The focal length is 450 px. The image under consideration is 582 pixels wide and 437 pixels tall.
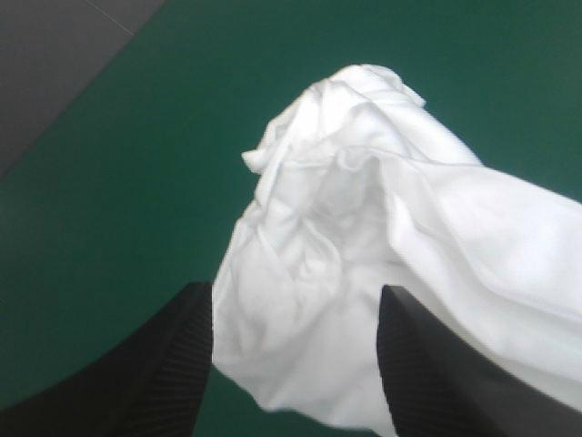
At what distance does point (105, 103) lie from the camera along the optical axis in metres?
0.461

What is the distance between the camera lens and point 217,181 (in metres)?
0.326

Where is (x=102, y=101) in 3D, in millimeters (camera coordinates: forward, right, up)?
(465, -193, 99)

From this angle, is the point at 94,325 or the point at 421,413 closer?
the point at 421,413

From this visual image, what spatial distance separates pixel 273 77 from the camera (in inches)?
12.99

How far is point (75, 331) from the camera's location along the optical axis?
1.175 ft

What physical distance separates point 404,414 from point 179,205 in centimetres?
26.7

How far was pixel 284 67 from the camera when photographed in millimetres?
327

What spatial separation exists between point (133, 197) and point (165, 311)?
296 millimetres

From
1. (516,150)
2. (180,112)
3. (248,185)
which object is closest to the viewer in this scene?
(516,150)

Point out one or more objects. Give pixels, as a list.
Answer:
- white short-sleeved cloth T-shirt (364, 201)

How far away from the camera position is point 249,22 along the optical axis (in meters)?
0.369

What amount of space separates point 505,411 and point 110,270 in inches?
13.50

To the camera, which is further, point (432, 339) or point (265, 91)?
point (265, 91)

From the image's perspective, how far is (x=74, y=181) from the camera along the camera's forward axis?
17.36 inches

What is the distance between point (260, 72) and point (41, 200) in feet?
0.927

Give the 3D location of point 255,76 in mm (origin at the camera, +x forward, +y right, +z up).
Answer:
(341, -27, 91)

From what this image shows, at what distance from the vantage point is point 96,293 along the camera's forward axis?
36.0 centimetres
